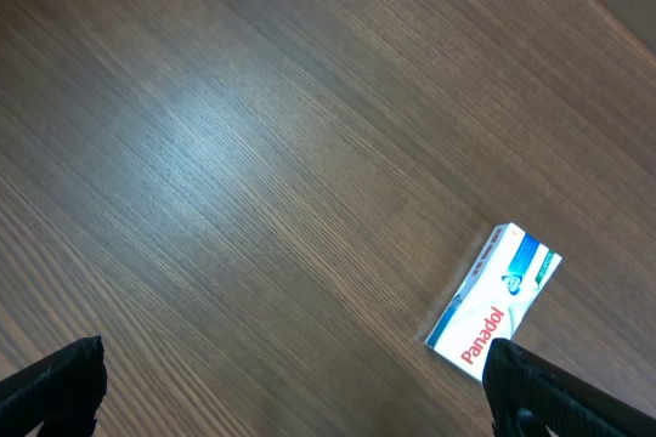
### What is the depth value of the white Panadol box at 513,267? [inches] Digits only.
12.2

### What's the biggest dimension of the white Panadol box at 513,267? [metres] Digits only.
0.118

